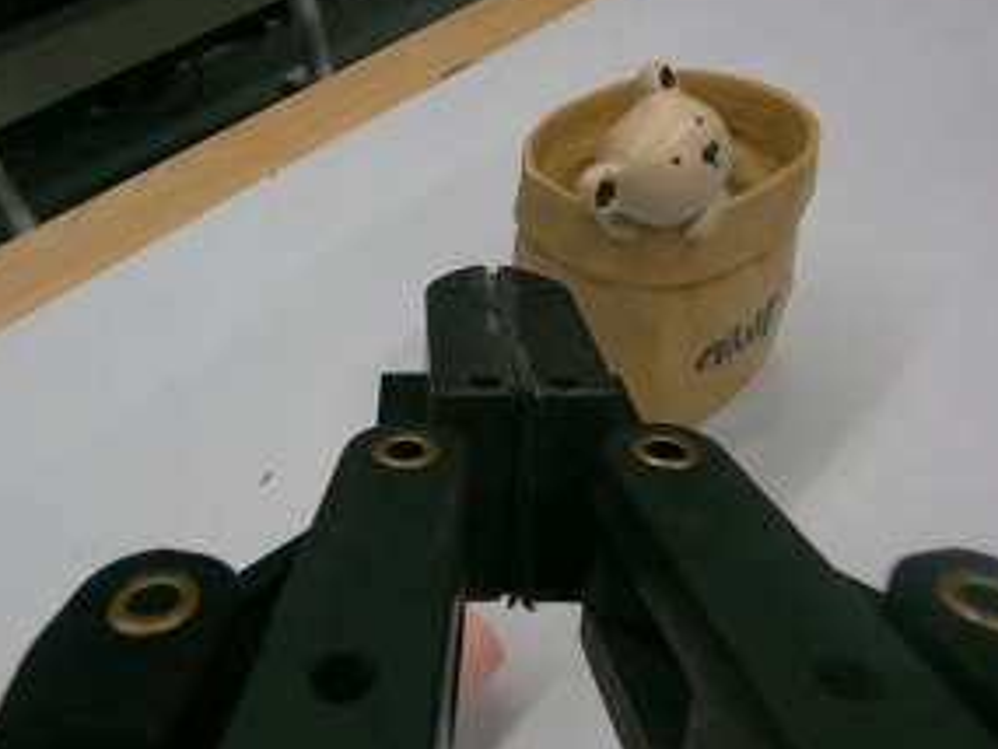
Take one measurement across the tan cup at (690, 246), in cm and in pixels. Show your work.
Physical span: about 7.3 cm
Edge pixels: (515, 207), (788, 269)
Span in the image = sqrt((788 - 515)^2 + (269 - 207)^2) = 280 px
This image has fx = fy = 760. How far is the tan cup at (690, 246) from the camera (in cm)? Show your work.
Depth = focal length * physical span / span in the image = 760 * 7.3 / 280 = 19.8 cm
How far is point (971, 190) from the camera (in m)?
0.281
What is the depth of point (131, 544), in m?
0.220
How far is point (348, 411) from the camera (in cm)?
24.6
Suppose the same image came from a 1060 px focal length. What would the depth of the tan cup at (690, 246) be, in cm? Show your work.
Depth = focal length * physical span / span in the image = 1060 * 7.3 / 280 = 27.6 cm
